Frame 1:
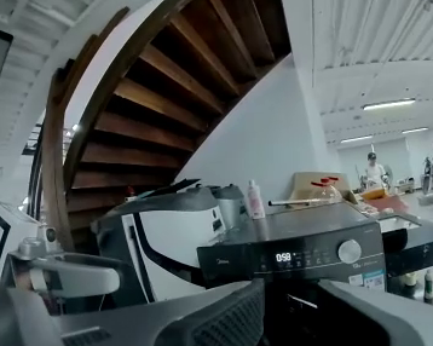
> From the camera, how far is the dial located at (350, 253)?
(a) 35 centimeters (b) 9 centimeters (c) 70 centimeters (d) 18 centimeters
(a)
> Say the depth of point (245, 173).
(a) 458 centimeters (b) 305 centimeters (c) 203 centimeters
(c)
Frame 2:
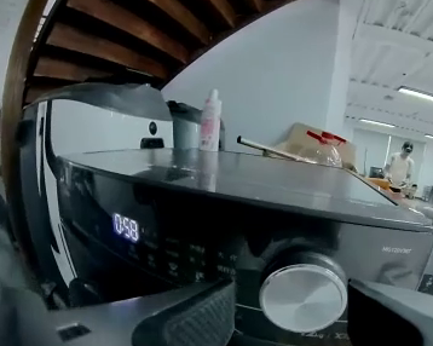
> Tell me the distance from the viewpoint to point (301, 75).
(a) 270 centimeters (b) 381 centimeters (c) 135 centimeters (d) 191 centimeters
(c)
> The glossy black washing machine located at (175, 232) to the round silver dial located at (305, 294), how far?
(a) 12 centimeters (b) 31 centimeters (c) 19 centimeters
(a)
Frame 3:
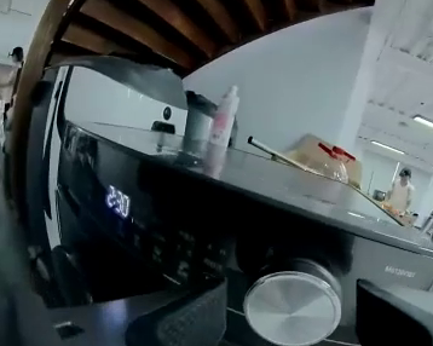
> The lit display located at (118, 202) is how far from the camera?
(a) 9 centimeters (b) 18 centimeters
(b)
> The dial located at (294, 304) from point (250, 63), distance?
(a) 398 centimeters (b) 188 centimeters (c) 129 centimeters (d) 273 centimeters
(b)
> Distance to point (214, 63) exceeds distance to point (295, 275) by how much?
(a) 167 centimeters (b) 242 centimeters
(a)
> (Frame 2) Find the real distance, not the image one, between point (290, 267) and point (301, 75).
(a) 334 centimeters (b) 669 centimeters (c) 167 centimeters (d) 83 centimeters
(c)
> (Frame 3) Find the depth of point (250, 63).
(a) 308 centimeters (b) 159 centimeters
(b)
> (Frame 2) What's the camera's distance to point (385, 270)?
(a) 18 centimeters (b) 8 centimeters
(b)
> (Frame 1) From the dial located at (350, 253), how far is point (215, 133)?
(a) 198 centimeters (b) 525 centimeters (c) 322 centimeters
(a)
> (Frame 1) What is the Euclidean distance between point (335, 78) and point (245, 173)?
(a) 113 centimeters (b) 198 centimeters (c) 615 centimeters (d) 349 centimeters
(b)
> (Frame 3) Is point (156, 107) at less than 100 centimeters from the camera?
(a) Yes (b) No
(a)
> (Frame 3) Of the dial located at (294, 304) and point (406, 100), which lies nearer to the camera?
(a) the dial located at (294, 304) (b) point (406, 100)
(a)
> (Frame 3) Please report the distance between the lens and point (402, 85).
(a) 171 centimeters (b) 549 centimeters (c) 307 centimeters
(a)
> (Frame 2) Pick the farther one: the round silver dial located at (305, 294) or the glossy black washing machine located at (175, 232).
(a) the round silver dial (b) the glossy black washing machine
(b)
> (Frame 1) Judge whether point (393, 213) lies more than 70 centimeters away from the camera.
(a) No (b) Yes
(b)
